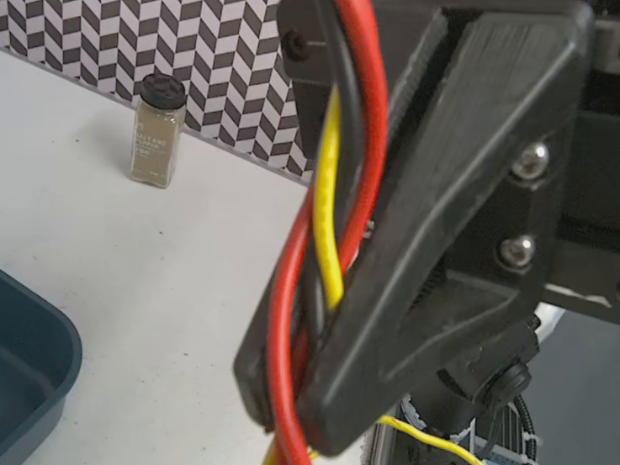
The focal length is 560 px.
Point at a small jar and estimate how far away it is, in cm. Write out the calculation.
Pixel: (161, 92)
Opposite edges: (153, 184), (164, 74)
Apparent span = sqrt((164 - 153)^2 + (184 - 74)^2) = 111 px
True span ≈ 11.5 cm
Depth = focal length * true span / apparent span = 560 * 11.5 / 111 = 58.0 cm
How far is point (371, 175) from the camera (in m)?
0.091
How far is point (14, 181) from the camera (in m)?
0.594
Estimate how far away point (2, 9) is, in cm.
73.6
